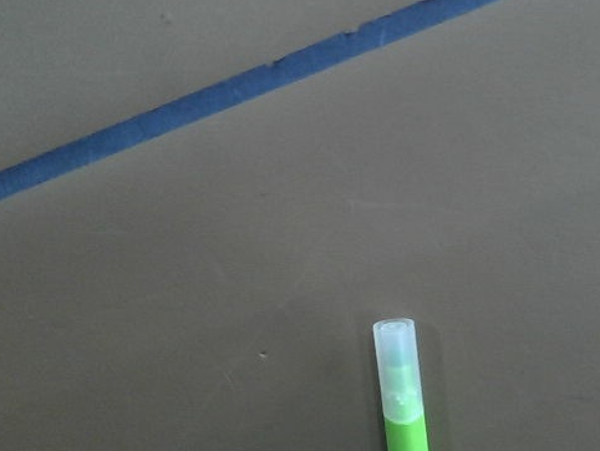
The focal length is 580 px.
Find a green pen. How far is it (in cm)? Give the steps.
Pixel: (393, 334)
Edge pixels: (385, 418), (424, 414)
Span in the image = sqrt((424 - 385)**2 + (418 - 414)**2) = 39 px
Physical span ~ 1.4 cm
Distance = focal length * physical span / span in the image = 580 * 1.4 / 39 = 20.8 cm
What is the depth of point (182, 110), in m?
0.212
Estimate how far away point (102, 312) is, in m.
0.221
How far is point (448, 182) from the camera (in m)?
0.216
